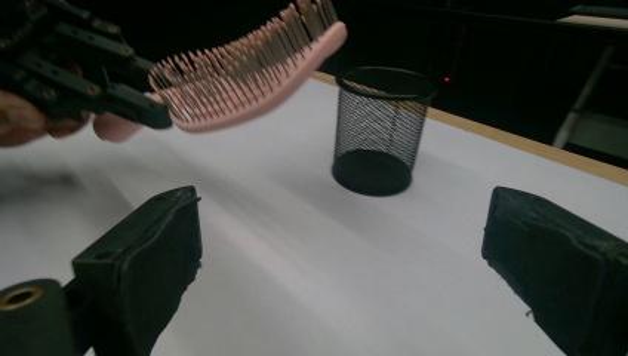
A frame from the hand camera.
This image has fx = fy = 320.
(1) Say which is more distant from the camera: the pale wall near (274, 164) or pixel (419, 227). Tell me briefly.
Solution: The camera can't see the pale wall from here.
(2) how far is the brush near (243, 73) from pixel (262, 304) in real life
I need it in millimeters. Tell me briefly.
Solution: Estimated: 141 millimetres.
